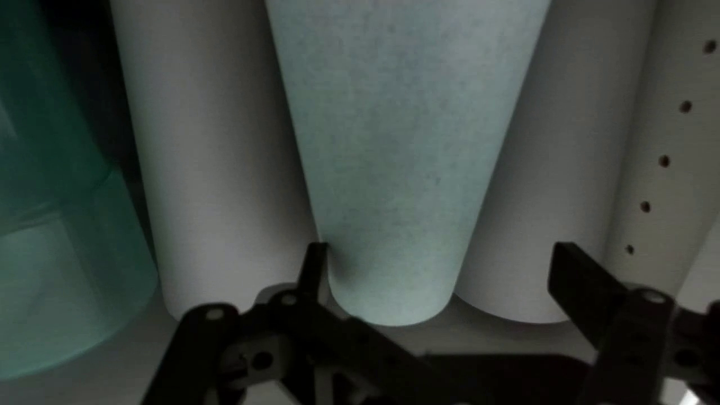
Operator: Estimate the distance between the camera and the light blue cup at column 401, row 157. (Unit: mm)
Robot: 120
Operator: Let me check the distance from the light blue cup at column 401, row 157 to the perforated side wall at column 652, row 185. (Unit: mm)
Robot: 128
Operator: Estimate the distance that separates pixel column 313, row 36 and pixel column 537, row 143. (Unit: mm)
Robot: 117
